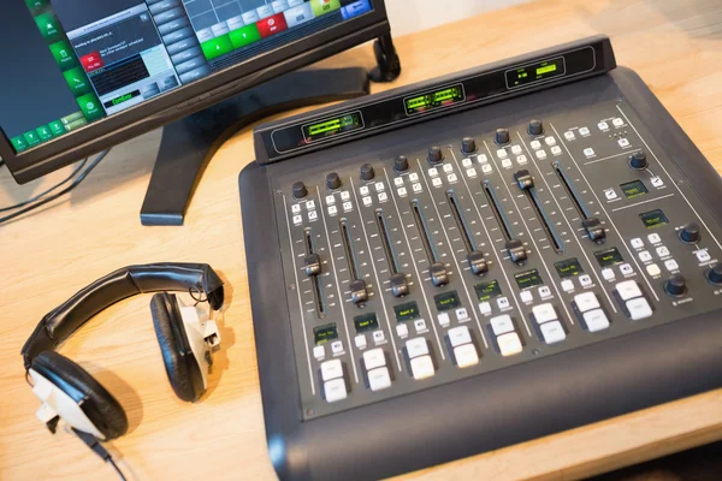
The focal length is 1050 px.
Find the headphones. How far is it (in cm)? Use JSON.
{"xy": [171, 333], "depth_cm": 89.3}
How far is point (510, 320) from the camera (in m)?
0.87
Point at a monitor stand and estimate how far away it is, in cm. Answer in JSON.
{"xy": [240, 114], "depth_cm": 116.6}
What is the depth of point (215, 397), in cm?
91.5
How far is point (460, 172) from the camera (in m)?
0.99
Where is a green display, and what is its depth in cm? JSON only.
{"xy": [435, 100], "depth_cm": 104.3}
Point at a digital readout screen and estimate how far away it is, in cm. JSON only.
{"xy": [536, 72], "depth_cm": 103.8}
